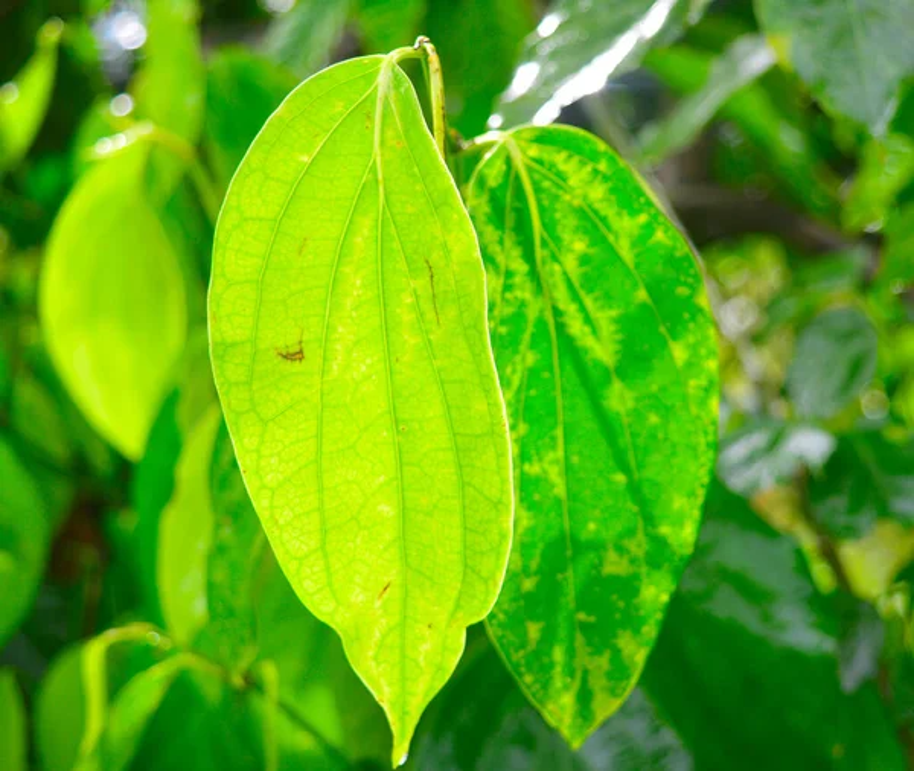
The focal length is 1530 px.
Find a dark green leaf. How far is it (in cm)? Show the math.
Location: (593, 412)
Edges: (584, 133), (602, 718)
Span in pixels = sqrt((602 - 584)^2 + (718 - 133)^2) = 585 px
True span ≈ 12.0 cm
Depth = focal length * true span / span in pixels = 1530 * 12.0 / 585 = 31.4 cm
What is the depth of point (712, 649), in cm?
41.9
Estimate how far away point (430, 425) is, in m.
0.277
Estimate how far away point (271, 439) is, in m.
0.276
